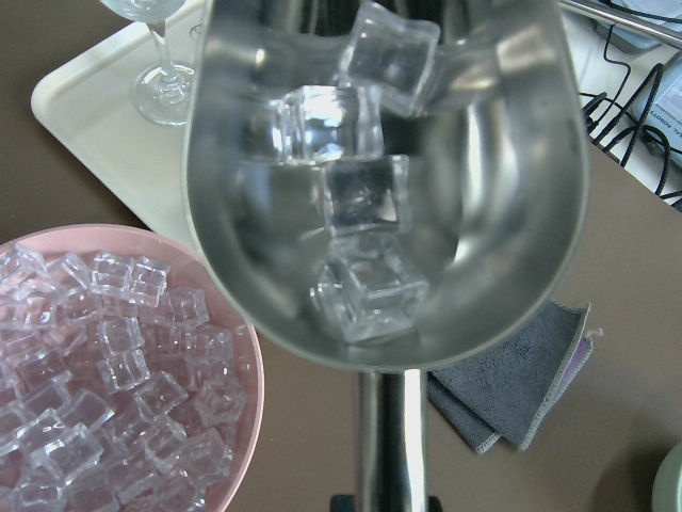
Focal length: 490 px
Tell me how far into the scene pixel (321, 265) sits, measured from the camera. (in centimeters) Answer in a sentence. From the viewpoint of this photo, pixel (321, 265) is 13.8 cm away.
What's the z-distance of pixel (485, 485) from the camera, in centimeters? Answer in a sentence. The z-distance from the camera to pixel (485, 485) is 36.2 cm.
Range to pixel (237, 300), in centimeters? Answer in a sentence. The estimated depth of pixel (237, 300) from the camera is 12.1 cm.
